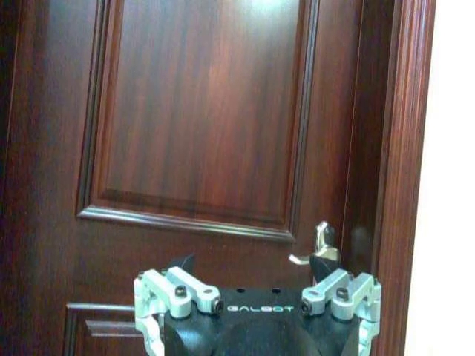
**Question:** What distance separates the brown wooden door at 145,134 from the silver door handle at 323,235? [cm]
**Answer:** Approximately 42.1 cm.

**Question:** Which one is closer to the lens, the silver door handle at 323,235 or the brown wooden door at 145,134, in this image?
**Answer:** The brown wooden door.

